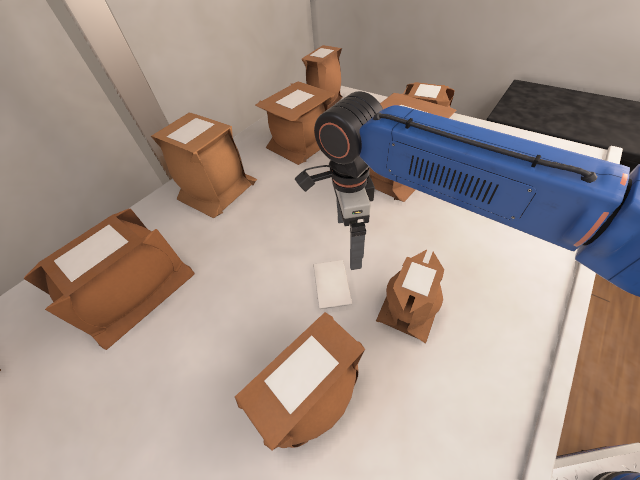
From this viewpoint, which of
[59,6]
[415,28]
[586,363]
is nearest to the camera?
[59,6]

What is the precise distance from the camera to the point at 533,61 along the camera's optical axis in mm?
1551

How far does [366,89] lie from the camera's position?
2.231 metres

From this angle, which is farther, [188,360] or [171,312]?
[171,312]

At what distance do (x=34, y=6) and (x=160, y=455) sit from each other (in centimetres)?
150.3

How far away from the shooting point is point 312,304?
718 millimetres

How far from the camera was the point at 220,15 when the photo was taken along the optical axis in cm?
159.1

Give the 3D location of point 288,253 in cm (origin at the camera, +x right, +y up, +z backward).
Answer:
(-8.7, -3.7, -82.0)

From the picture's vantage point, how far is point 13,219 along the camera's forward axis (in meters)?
1.253

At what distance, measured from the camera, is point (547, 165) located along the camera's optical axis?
31.0 centimetres

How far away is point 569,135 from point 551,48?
549 millimetres

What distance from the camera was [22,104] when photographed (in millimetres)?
1131

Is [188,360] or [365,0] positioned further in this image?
[365,0]

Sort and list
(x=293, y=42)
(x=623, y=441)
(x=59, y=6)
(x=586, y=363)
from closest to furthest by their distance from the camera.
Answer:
(x=59, y=6)
(x=623, y=441)
(x=586, y=363)
(x=293, y=42)

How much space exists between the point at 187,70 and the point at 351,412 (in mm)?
1757

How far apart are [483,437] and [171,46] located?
1.898 metres

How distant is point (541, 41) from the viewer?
148.2 cm

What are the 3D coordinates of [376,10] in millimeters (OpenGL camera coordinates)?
(348, 1413, -1833)

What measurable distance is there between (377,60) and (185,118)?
1639 millimetres

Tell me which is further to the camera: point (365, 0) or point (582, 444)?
point (365, 0)

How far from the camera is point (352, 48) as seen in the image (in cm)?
208.5

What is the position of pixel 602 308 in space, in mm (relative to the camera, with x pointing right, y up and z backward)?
(1290, -313, -1360)

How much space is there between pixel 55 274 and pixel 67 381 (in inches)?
9.29
